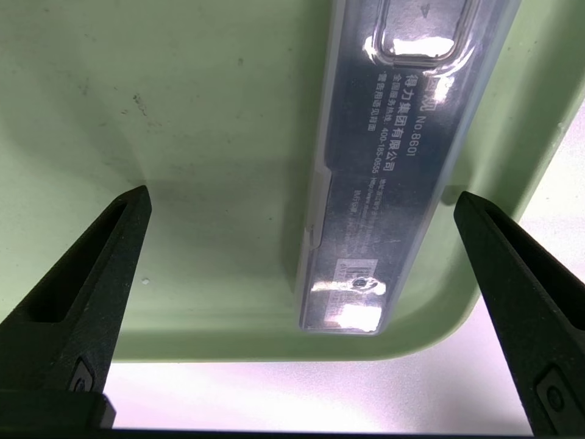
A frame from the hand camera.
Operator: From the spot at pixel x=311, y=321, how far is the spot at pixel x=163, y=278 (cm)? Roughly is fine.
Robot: 6 cm
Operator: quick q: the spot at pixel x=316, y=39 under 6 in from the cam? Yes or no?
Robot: Yes
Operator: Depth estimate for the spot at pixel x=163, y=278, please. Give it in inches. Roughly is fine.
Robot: 6 in
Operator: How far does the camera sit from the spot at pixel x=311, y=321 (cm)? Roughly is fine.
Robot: 15 cm
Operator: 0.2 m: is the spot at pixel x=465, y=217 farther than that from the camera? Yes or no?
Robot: No
